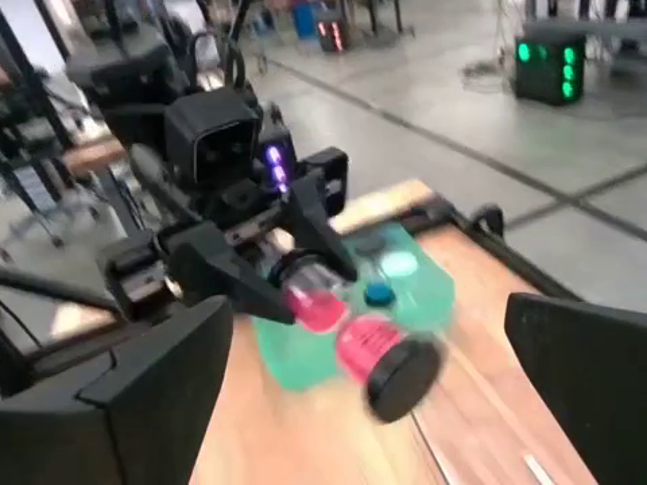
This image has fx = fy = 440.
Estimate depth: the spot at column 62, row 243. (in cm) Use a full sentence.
The distance between the lens and the spot at column 62, row 243 is 312 centimeters.
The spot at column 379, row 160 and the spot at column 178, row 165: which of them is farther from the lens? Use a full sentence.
Seen from the camera, of the spot at column 379, row 160 and the spot at column 178, row 165 the further one is the spot at column 379, row 160.
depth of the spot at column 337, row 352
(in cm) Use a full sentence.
The spot at column 337, row 352 lies at roughly 23 centimeters from the camera.
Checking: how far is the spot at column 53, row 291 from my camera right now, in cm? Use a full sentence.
From where the picture was taken, the spot at column 53, row 291 is about 61 centimeters away.
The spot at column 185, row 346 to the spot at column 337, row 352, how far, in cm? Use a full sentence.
distance from the spot at column 185, row 346 to the spot at column 337, row 352 is roughly 16 centimeters
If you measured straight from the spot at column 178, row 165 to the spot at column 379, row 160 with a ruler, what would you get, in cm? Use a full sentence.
A straight line from the spot at column 178, row 165 to the spot at column 379, row 160 would be 292 centimeters long.
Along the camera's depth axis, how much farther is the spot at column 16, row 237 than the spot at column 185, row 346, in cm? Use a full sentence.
From the viewpoint, the spot at column 16, row 237 is farther than the spot at column 185, row 346 by approximately 320 centimeters.
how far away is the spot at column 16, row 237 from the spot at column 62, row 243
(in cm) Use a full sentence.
The straight-line distance between the spot at column 62, row 243 and the spot at column 16, row 237 is 46 centimeters.
